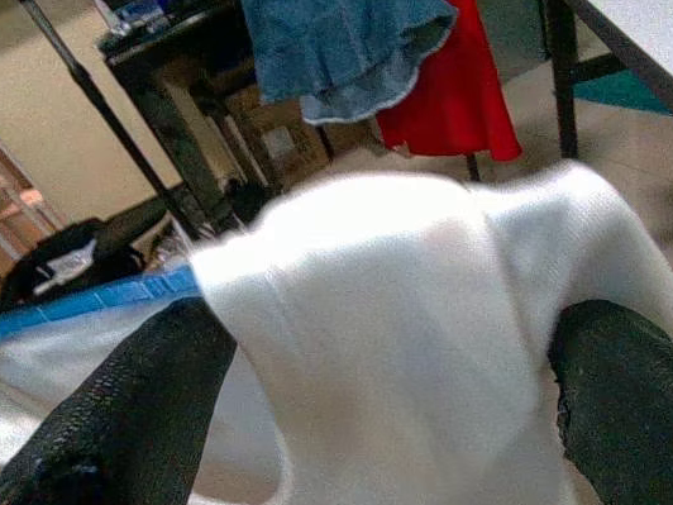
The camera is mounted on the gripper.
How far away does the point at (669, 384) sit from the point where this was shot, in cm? 6.7
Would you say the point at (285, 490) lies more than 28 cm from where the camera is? no
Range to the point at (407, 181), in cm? 8.9
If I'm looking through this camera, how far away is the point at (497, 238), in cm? 8.3
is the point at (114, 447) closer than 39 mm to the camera no
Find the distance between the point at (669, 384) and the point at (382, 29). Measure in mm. 916
